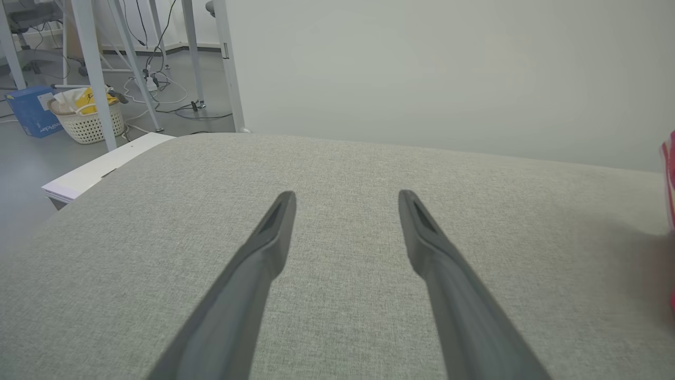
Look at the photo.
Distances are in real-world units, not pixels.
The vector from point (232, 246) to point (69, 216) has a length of 202mm.
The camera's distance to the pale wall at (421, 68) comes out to 550mm.
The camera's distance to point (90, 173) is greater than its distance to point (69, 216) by 360mm.
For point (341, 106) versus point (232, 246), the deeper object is point (341, 106).
